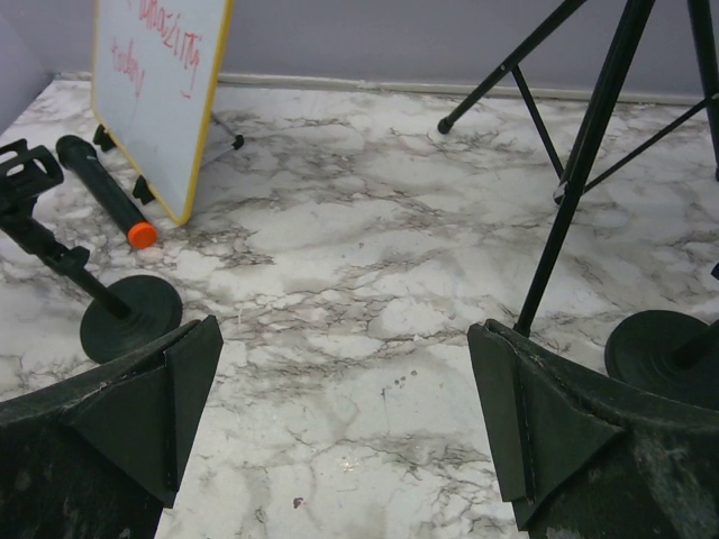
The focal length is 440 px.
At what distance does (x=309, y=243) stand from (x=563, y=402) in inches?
18.24

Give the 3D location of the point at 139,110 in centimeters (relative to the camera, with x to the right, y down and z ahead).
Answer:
(-28.9, -21.0, 56.6)

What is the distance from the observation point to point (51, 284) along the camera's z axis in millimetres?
538

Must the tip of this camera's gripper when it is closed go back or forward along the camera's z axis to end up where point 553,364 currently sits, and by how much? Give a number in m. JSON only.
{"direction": "back", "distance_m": 0.050}

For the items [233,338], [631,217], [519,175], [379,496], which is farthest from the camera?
[519,175]

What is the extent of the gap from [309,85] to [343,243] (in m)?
0.325

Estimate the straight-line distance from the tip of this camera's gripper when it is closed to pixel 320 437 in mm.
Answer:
292

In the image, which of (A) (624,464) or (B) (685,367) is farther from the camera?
(B) (685,367)

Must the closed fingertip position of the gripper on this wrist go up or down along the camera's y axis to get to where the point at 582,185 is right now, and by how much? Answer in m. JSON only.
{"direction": "up", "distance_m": 0.089}

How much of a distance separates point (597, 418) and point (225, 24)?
1.503ft

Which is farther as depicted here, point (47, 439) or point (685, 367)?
point (685, 367)

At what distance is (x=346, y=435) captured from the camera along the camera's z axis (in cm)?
40.5

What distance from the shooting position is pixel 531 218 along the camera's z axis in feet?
1.692

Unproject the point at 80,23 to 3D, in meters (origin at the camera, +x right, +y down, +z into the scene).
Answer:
(-0.474, -0.419, 0.730)

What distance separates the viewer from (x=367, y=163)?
59.4cm

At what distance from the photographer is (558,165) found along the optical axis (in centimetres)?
49.7

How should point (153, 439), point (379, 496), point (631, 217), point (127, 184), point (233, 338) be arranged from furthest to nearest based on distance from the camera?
point (127, 184) > point (631, 217) > point (233, 338) > point (379, 496) > point (153, 439)

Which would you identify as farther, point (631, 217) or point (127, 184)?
point (127, 184)

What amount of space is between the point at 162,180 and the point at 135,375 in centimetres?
51.1

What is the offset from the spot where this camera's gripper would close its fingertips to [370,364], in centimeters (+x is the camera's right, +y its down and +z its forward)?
(1.3, 7.2, 29.1)

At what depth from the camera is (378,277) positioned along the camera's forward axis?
1.622 ft

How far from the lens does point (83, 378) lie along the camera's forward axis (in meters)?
0.094

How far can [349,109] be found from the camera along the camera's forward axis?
660 millimetres

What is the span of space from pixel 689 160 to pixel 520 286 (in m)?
0.290

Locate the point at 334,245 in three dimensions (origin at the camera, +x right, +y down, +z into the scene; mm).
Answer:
(-34, -32, 525)

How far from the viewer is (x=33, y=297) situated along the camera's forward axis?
531 mm

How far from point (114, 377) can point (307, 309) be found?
39.0 centimetres
